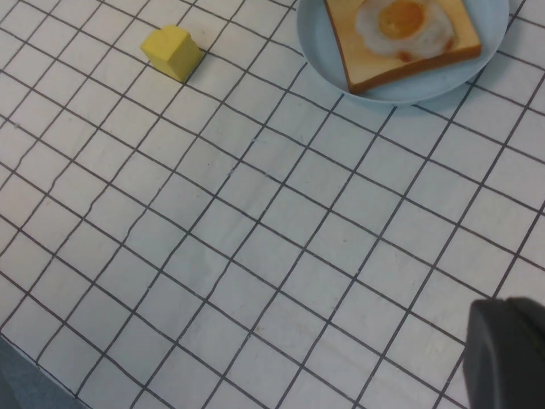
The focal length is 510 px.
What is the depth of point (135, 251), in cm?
45.1
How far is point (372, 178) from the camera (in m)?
0.437
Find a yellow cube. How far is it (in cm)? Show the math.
Pixel: (169, 47)
Edge pixels: (157, 68), (188, 32)
Size in pixels = √((188 − 157)² + (68 − 32)²) = 48 px
True size ≈ 4.7 cm
Distance = focal length × true size / size in pixels = 510 × 4.7 / 48 = 49.9 cm
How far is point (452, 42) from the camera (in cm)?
44.0
